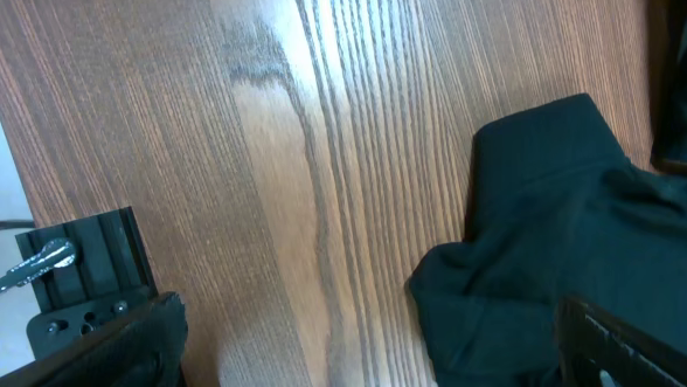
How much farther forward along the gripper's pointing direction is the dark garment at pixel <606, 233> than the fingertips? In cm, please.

Still 20.4 centimeters.

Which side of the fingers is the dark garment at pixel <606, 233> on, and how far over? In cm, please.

20.6 centimeters to the right, more or less.

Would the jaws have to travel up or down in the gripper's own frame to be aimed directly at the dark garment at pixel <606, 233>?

You'd move down.

